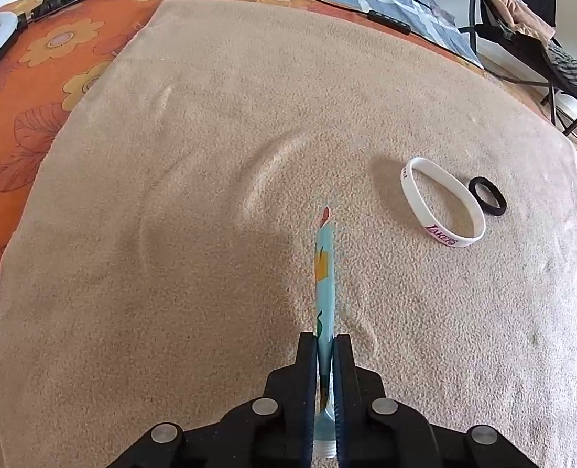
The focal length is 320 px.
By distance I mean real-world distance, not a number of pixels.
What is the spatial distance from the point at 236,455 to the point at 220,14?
0.361 m

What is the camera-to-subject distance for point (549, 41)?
0.781 m

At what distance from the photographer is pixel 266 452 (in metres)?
0.063

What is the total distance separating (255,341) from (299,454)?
8.0 centimetres

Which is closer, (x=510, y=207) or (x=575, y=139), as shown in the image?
(x=510, y=207)

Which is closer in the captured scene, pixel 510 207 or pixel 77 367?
pixel 77 367

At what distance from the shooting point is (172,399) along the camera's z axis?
11.9cm

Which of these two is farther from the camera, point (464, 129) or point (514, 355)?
point (464, 129)

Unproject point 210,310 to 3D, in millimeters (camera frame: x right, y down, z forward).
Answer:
(-36, 34, 143)

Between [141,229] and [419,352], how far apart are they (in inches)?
6.28

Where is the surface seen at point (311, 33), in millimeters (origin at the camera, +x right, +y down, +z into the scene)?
(18, -207, 287)

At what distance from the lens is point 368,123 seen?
23.3 cm

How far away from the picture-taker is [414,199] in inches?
7.76

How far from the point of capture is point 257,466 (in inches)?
2.37

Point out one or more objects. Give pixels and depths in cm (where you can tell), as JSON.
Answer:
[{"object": "black hair tie", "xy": [488, 196]}, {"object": "flat light-blue sachet", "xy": [325, 277], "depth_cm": 12.3}, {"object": "beige blanket", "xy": [164, 256], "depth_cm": 15.0}]

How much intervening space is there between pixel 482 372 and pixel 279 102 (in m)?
0.226

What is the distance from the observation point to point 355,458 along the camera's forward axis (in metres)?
0.059

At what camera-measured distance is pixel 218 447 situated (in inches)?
2.40
